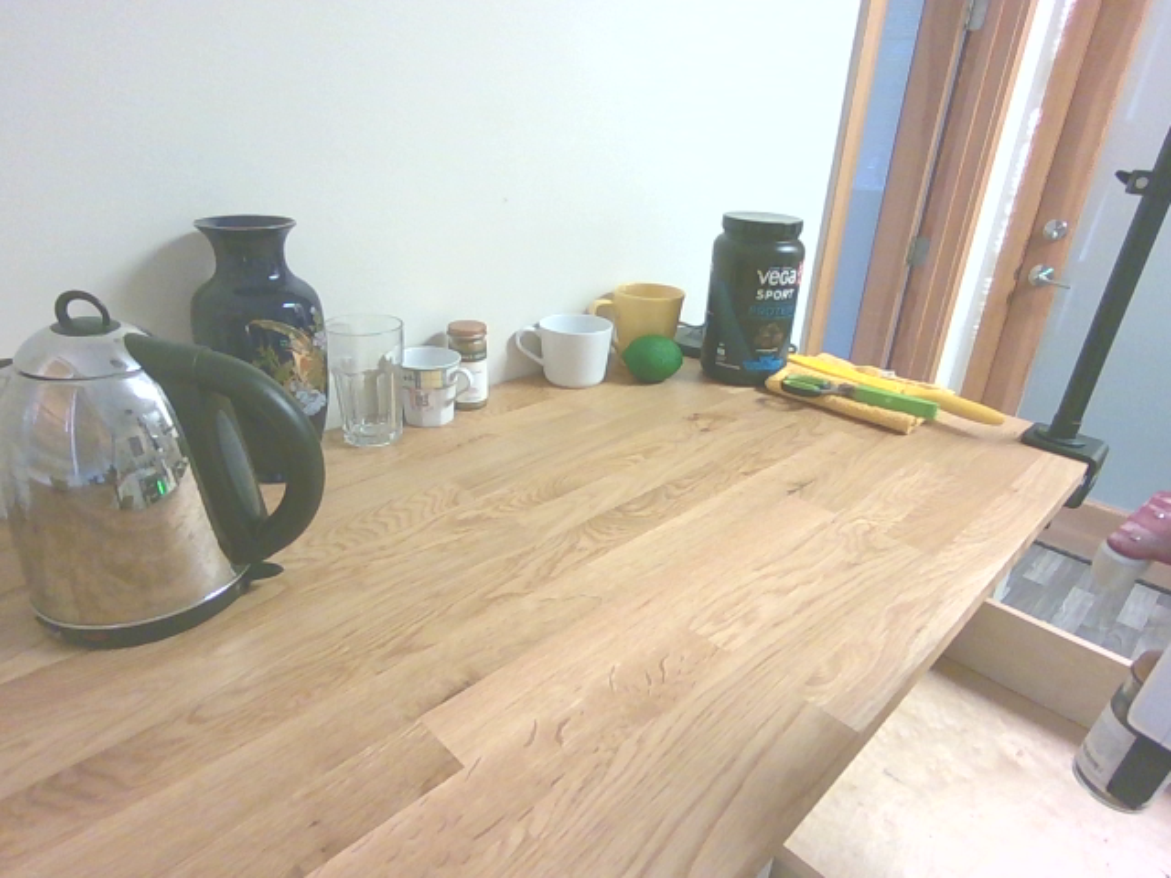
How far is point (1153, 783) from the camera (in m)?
0.447
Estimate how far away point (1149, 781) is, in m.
0.448
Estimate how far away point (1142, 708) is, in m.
0.378
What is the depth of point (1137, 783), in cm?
45.5
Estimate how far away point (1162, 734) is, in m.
0.374
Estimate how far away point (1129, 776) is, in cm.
45.8
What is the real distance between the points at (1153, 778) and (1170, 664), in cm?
13.6
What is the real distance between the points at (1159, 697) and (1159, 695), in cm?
0.1
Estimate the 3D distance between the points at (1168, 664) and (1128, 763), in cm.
13.5
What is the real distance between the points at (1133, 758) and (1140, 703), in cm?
10.8
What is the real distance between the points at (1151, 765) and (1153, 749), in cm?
1.4
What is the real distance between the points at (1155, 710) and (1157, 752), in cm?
9.6
